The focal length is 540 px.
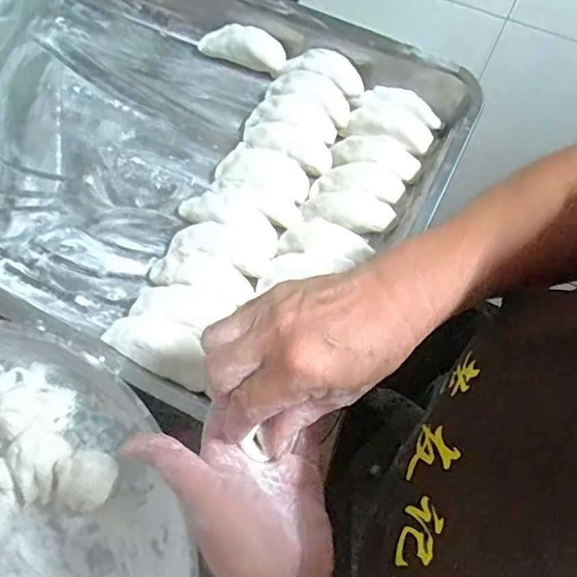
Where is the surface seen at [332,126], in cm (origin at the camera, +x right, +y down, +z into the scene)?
(4.3, -15.7, 52.7)

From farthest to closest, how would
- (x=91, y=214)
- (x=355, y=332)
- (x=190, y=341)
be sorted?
(x=91, y=214), (x=190, y=341), (x=355, y=332)

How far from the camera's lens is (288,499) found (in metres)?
0.320

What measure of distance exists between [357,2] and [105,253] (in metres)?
1.158

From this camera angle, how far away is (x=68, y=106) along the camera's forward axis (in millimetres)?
566

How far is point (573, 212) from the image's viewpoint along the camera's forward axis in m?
0.321

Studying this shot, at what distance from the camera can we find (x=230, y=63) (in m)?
0.567

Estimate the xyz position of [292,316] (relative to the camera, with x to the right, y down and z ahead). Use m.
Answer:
(0.002, 0.015, 0.291)

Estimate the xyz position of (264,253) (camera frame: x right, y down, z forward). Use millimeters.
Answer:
(-21, -31, 480)

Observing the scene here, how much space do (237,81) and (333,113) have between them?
0.377ft

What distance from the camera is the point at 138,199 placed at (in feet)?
1.729

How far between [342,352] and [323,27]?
0.386 meters

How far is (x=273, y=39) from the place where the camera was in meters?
0.560

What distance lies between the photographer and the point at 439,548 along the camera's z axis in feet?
0.908

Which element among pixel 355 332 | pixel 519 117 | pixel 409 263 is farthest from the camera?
pixel 519 117

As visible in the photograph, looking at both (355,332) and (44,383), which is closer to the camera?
(355,332)

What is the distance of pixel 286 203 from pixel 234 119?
0.394 ft

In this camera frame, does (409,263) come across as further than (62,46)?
No

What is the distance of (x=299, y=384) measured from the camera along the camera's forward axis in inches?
10.97

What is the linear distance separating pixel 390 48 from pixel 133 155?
0.272m

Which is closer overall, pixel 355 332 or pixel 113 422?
pixel 355 332

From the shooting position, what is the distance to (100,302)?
0.488 m

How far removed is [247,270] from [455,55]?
3.816 feet
